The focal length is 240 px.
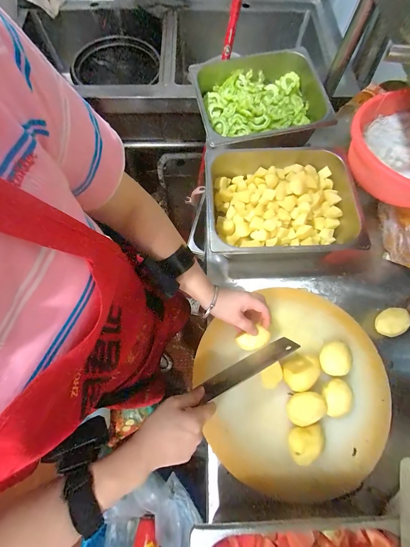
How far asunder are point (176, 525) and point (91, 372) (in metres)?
0.61

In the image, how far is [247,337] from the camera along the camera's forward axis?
41.9 cm

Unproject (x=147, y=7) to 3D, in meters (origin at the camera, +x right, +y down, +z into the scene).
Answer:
(-0.227, -1.051, 0.931)

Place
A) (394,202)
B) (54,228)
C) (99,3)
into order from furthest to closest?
(99,3) → (394,202) → (54,228)

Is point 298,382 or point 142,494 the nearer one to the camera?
point 298,382

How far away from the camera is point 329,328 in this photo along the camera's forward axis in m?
0.43

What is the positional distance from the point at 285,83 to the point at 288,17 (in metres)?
0.68

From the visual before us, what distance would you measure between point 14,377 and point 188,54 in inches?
55.45

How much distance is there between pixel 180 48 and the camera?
3.546ft

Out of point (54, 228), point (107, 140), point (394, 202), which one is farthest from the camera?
point (394, 202)

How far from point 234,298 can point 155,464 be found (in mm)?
243

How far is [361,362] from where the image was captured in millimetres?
400

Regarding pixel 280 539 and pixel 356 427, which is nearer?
pixel 280 539

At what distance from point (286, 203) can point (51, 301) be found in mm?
472

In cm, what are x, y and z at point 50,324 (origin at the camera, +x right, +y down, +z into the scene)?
(-11.7, 3.9, 17.9)

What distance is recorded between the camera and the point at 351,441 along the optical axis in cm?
37.8

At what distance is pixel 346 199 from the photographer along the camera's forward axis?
1.612 feet

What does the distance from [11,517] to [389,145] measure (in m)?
0.78

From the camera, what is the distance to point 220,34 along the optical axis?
3.095ft

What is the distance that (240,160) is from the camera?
1.768 feet

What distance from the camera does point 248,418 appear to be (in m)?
0.39

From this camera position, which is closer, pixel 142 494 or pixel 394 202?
pixel 394 202

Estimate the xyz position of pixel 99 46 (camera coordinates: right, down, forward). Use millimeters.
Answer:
(-439, -941, 976)
